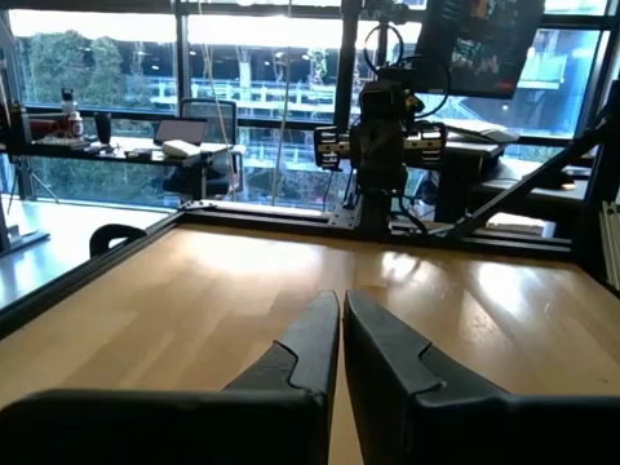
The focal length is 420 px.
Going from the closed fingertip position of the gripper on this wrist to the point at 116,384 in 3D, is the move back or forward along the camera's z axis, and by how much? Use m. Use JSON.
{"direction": "forward", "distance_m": 0.250}

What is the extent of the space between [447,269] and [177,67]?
3.274m

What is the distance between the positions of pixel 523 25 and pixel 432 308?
3.555 feet

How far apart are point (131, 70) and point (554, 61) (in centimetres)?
320.4

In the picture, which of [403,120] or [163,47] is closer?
[403,120]

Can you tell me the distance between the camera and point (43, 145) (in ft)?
7.231

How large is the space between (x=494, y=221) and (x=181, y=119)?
218.9cm

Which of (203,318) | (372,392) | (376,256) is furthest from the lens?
(376,256)

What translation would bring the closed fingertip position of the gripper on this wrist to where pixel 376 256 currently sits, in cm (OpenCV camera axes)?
(10.2, 1.9, 58.5)

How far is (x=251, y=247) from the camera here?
0.700 metres

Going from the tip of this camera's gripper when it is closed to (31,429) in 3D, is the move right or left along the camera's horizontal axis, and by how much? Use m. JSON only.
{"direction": "left", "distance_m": 0.032}

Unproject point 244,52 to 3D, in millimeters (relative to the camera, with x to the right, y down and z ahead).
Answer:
(-511, -1407, 3259)

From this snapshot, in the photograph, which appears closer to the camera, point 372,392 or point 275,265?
point 372,392

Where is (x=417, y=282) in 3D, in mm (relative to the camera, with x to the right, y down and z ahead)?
(155, 72, 606)

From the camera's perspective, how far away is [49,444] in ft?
0.116

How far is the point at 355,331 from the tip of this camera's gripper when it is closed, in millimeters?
25

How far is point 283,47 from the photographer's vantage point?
10.564ft

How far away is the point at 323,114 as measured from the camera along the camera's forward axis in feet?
10.795

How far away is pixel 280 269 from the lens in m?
0.623

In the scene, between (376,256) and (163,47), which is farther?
(163,47)

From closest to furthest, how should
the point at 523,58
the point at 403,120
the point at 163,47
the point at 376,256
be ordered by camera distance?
1. the point at 403,120
2. the point at 376,256
3. the point at 523,58
4. the point at 163,47

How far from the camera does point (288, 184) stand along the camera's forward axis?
3429 millimetres

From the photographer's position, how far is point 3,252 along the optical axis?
2828 mm

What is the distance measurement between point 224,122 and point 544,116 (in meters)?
2.401

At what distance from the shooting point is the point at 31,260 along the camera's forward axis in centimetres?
281.1

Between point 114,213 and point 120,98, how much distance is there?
3.282 feet

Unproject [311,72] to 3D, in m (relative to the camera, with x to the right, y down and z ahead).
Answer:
(0.013, -1.230, 3.233)
